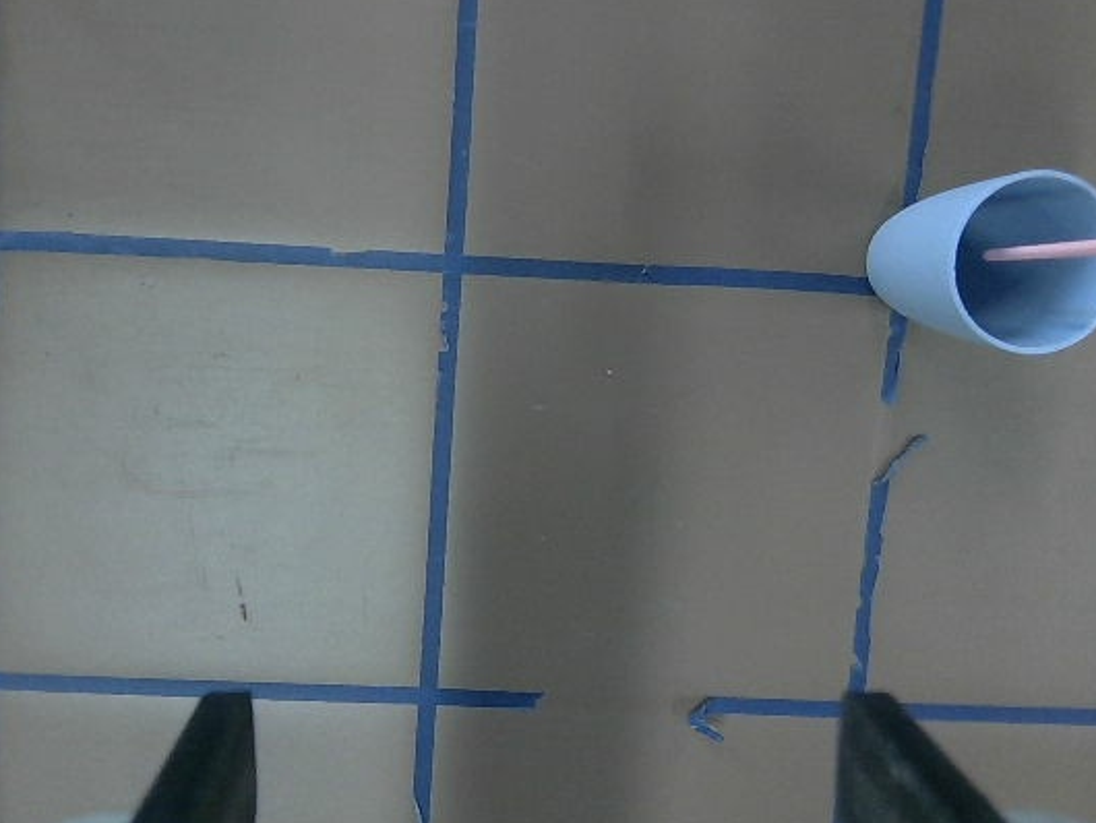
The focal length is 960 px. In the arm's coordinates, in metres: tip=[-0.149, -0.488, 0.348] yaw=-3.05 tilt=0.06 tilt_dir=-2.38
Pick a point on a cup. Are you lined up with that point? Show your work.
Cup: pixel (1022, 307)
Going straight down, the gripper lands at: (462, 429)
Error right in the picture ≈ 0.269 m
Error up in the picture ≈ 0.059 m
Picture right, in the arm's axes = (cos(yaw), sin(yaw)) = (cos(-3.05), sin(-3.05)) = (-0.996, -0.091)
Picture up, in the arm's axes = (-sin(yaw), cos(yaw)) = (0.091, -0.996)
Move = error right * picture right + error up * picture up = 0.269 * (-0.996, -0.091) + 0.059 * (0.091, -0.996) = (-0.263, -0.083) m
Goal = tip + move = (-0.149, -0.488) + (-0.263, -0.083) = (-0.412, -0.571) m
Distance to move = sqrt((-0.263)^2 + (-0.083)^2) = 0.276 m
Lined up (within 0.02 m)? 0.276 >= 0.02, so no
